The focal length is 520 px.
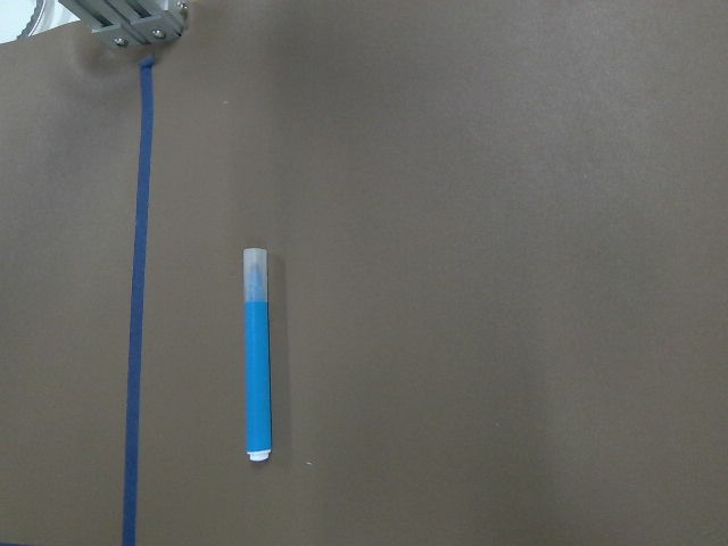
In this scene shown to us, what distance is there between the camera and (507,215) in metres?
0.318

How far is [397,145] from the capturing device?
343mm

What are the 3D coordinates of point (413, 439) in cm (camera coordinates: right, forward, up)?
(2.9, 31.0, -10.0)

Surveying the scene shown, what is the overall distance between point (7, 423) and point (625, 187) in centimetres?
45.2

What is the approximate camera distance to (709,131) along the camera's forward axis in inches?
11.68

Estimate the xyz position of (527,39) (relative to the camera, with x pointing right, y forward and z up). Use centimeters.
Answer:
(10.3, 33.2, 14.7)

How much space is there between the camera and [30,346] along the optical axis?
0.391m

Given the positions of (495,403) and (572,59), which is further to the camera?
(572,59)

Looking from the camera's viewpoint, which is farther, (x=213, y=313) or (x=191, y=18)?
(x=191, y=18)

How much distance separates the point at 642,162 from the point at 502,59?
10.7 cm

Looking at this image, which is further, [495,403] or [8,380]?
[8,380]

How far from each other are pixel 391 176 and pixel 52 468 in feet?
1.023

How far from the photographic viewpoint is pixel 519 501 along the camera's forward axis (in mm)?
291

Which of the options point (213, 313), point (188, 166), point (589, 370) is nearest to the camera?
point (589, 370)

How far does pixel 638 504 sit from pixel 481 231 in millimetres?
170

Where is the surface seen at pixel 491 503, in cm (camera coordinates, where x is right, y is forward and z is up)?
(7.2, 29.4, -13.0)

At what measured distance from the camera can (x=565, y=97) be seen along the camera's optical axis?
32.0 centimetres

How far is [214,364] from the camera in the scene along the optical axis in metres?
0.350

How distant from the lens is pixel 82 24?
42.2cm

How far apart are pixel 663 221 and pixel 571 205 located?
0.050 m

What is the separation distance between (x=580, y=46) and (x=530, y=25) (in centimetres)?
3.4

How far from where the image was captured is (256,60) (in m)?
0.381

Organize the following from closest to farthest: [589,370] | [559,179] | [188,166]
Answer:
[589,370] < [559,179] < [188,166]
